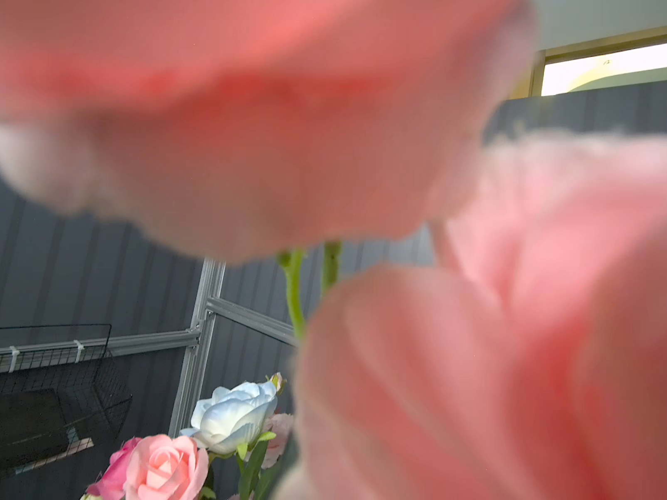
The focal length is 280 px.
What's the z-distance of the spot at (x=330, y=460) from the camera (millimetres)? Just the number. 78
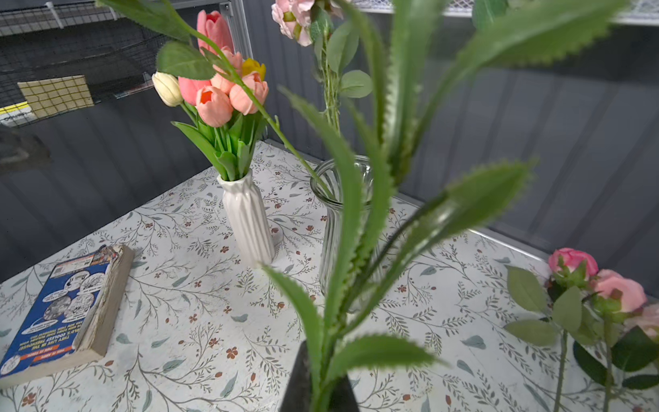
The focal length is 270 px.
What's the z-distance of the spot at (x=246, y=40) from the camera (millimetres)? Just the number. 715
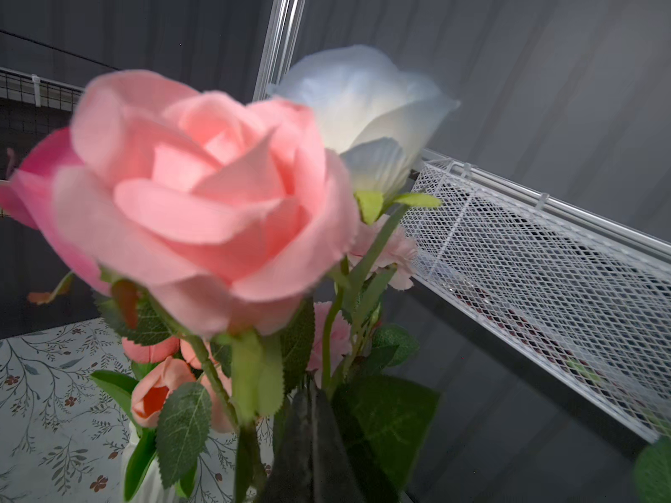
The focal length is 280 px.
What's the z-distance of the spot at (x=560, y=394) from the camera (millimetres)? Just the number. 349
